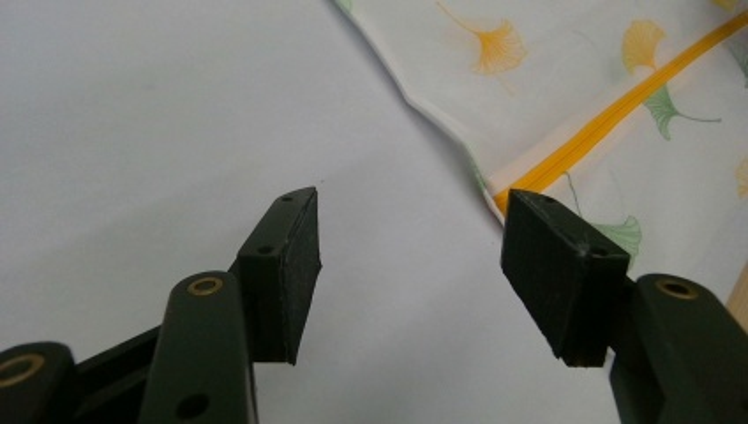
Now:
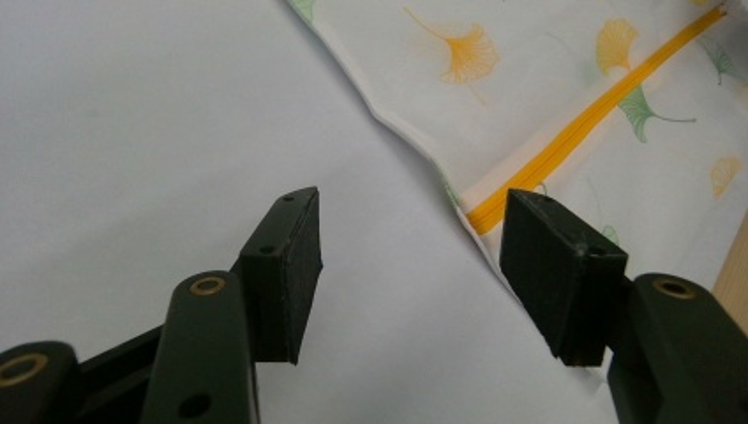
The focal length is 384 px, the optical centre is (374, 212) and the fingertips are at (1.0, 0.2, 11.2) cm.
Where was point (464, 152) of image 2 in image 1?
[492, 138]
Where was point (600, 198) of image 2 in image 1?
[623, 191]
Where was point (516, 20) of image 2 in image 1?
[543, 17]
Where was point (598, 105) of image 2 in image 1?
[624, 101]
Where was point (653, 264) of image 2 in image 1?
[675, 259]
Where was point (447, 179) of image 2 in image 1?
[476, 162]
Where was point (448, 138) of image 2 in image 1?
[478, 125]
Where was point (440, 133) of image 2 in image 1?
[469, 120]
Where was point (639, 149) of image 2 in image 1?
[663, 145]
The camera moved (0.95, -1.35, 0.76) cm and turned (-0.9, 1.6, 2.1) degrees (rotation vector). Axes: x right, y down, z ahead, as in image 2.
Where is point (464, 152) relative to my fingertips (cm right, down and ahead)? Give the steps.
In image 1: (492, 138)
Lens distortion: small
Without the rotation = (492, 138) rotated by (0.9, -1.6, -2.1) degrees = (478, 128)
Shift in y = 128 − 152 = -24 px
Pixels from centre = 128 − 212 = -84 px
Depth = (focal length × move down − pixels from centre × move ahead) / shift = (384 × (-1.35) − (-84) × 0.76) / (-24) = (-518.4 − (-63.84)) / (-24) = -454.56 / (-24) = 18.9 cm
Right of the camera = (x − centre x) × depth / focal length = (464 − 374) × 18.9 / 384 = 4.4 cm
Down from the camera = (y − centre y) × depth / focal length = (152 − 212) × 18.9 / 384 = -3.0 cm
Offset = (right, down, depth) − fingertips = (4.4, -3.0, 18.9) − (1.0, 0.2, 11.2) = (3.4, -3.2, 7.7) cm
Between the fingers? no
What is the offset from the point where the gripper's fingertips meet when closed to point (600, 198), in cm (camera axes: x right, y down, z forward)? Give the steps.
In image 1: (623, 191)
Lens distortion: small, but the shift is too small to rely on once the turn is undone
Estimated depth ≈ 21.7 cm
Right of the camera = (x − centre x) × depth / focal length = (600 − 374) × 21.7 / 384 = 12.8 cm
Down from the camera = (y − centre y) × depth / focal length = (198 − 212) × 21.7 / 384 = -0.8 cm
Offset = (right, down, depth) − fingertips = (12.8, -0.8, 21.7) − (1.0, 0.2, 11.2) = (11.8, -1.0, 10.5) cm
Between the fingers? no
